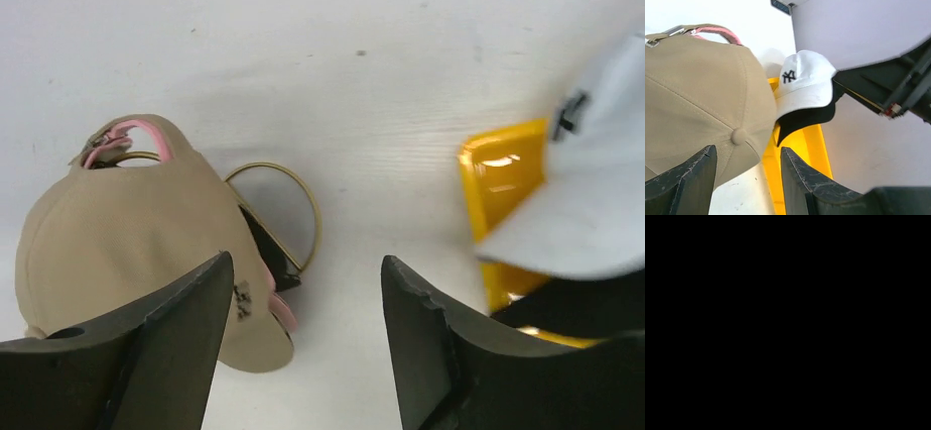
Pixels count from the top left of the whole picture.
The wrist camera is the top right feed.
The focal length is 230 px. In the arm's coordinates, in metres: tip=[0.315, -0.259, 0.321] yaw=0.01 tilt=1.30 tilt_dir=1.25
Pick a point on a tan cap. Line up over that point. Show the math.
Tan cap: pixel (690, 107)
Going straight down, the gripper lands at: (662, 162)
Error right in the picture ≈ -0.002 m
Error up in the picture ≈ 0.046 m
Picture right, in the arm's axes = (cos(yaw), sin(yaw)) = (cos(0.01), sin(0.01)) = (1.000, 0.010)
Picture up, in the arm's axes = (-sin(yaw), cos(yaw)) = (-0.010, 1.000)
Move = error right * picture right + error up * picture up = -0.002 * (1.000, 0.010) + 0.046 * (-0.010, 1.000) = (-0.002, 0.046) m
New position = tip + move = (0.315, -0.259) + (-0.002, 0.046) = (0.313, -0.213) m
Length of the move = sqrt((-0.002)^2 + 0.046^2) = 0.046 m
Lined up before the move (within 0.02 m)? 0.046 >= 0.02, so no
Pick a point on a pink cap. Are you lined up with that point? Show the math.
Pink cap: pixel (719, 31)
Going straight down, the gripper lands at: (662, 162)
Error right in the picture ≈ 0.044 m
Error up in the picture ≈ 0.162 m
Picture right, in the arm's axes = (cos(yaw), sin(yaw)) = (cos(0.01), sin(0.01)) = (1.000, 0.010)
Picture up, in the arm's axes = (-sin(yaw), cos(yaw)) = (-0.010, 1.000)
Move = error right * picture right + error up * picture up = 0.044 * (1.000, 0.010) + 0.162 * (-0.010, 1.000) = (0.042, 0.162) m
New position = tip + move = (0.315, -0.259) + (0.042, 0.162) = (0.357, -0.097) m
Length of the move = sqrt(0.042^2 + 0.162^2) = 0.167 m
Lined up (within 0.02 m)? 0.167 >= 0.02, so no
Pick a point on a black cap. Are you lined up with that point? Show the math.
Black cap: pixel (807, 119)
Going straight down, the gripper lands at: (662, 162)
Error right in the picture ≈ 0.315 m
Error up in the picture ≈ 0.115 m
Picture right, in the arm's axes = (cos(yaw), sin(yaw)) = (cos(0.01), sin(0.01)) = (1.000, 0.010)
Picture up, in the arm's axes = (-sin(yaw), cos(yaw)) = (-0.010, 1.000)
Move = error right * picture right + error up * picture up = 0.315 * (1.000, 0.010) + 0.115 * (-0.010, 1.000) = (0.314, 0.118) m
New position = tip + move = (0.315, -0.259) + (0.314, 0.118) = (0.629, -0.141) m
Length of the move = sqrt(0.314^2 + 0.118^2) = 0.335 m
Lined up (within 0.02 m)? 0.335 >= 0.02, so no
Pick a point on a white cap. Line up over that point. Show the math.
White cap: pixel (807, 79)
Going straight down, the gripper lands at: (662, 162)
Error right in the picture ≈ 0.342 m
Error up in the picture ≈ 0.220 m
Picture right, in the arm's axes = (cos(yaw), sin(yaw)) = (cos(0.01), sin(0.01)) = (1.000, 0.010)
Picture up, in the arm's axes = (-sin(yaw), cos(yaw)) = (-0.010, 1.000)
Move = error right * picture right + error up * picture up = 0.342 * (1.000, 0.010) + 0.220 * (-0.010, 1.000) = (0.340, 0.223) m
New position = tip + move = (0.315, -0.259) + (0.340, 0.223) = (0.655, -0.036) m
Length of the move = sqrt(0.340^2 + 0.223^2) = 0.407 m
Lined up before the move (within 0.02 m)? 0.407 >= 0.02, so no
